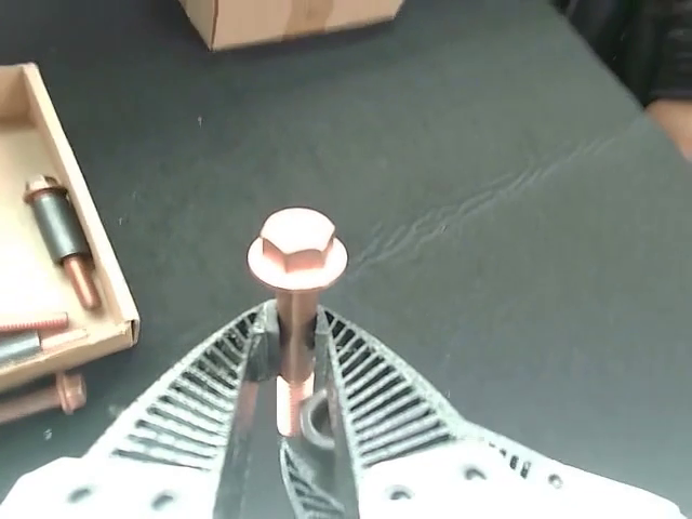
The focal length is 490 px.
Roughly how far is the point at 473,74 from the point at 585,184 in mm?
176

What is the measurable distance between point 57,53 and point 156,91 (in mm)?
86

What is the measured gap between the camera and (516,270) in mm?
394

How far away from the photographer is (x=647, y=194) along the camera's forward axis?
1.666 ft

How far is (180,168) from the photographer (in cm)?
36.8

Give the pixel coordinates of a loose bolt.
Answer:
(49, 395)

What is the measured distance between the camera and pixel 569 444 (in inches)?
12.36

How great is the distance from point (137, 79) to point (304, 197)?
6.99 inches

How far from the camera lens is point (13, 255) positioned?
0.955 feet

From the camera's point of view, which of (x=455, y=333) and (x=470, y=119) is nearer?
(x=455, y=333)

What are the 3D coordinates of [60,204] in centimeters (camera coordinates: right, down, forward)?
(-16.9, -3.0, 28.9)

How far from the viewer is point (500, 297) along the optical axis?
37.2 centimetres

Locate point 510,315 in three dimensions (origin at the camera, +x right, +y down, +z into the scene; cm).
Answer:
(12.2, 4.4, 36.5)

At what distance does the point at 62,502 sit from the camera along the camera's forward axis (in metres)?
0.072

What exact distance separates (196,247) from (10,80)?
0.155m

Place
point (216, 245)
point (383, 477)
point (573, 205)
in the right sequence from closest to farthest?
1. point (383, 477)
2. point (216, 245)
3. point (573, 205)

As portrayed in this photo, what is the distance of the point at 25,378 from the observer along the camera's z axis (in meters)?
0.245

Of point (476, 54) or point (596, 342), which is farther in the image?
point (476, 54)
